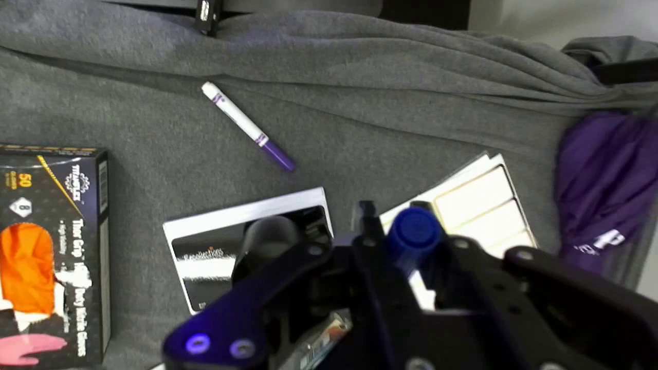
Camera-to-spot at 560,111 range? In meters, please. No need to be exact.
0.47 m

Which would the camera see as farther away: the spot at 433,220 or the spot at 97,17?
The spot at 97,17

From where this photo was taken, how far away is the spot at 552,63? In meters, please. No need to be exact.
0.45 m

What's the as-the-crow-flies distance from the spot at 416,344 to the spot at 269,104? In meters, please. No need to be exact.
0.39 m

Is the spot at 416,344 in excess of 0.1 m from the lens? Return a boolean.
False

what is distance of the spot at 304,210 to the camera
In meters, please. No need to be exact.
0.45 m

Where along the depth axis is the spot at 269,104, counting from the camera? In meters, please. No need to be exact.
0.44 m

